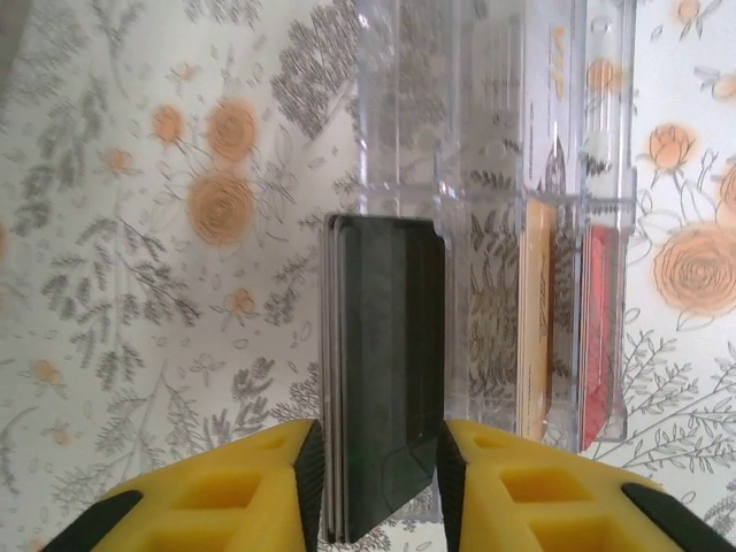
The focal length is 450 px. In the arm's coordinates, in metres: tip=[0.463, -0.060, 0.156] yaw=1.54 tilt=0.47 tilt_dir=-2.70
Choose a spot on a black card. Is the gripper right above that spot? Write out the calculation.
Black card: pixel (385, 346)
Spot straight below the gripper: (407, 392)
Gap right in the image ≈ -0.004 m
Gap up in the image ≈ 0.014 m
Image right, in the arm's axes = (cos(yaw), sin(yaw)) = (cos(1.54), sin(1.54)) = (0.031, 1.000)
Image up, in the arm's axes = (-sin(yaw), cos(yaw)) = (-1.000, 0.031)
Move = gap right × image right + gap up × image up = -0.004 × (0.031, 1.000) + 0.014 × (-1.000, 0.031) = (-0.014, -0.004) m
New position = tip + move = (0.463, -0.060) + (-0.014, -0.004) = (0.449, -0.064) m
Length of the move = √((-0.014)² + (-0.004)²) = 0.015 m
Lined up (within 0.02 m)? 0.015 < 0.02, so yes
